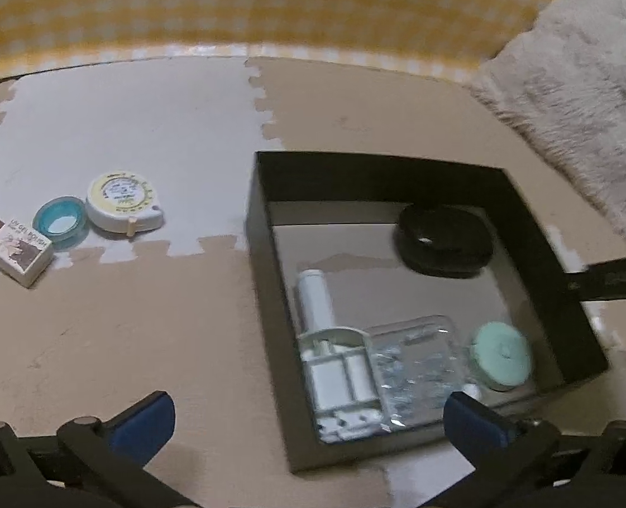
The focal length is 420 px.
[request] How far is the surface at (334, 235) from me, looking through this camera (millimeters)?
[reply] 309 millimeters
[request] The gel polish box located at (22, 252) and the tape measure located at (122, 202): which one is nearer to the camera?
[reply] the gel polish box
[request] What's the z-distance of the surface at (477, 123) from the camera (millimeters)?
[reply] 497 millimeters
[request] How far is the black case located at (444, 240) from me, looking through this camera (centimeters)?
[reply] 29.1 centimeters
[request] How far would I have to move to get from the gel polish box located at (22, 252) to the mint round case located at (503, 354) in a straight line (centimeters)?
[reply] 33.0 centimeters
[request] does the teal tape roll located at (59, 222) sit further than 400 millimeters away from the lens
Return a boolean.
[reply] false
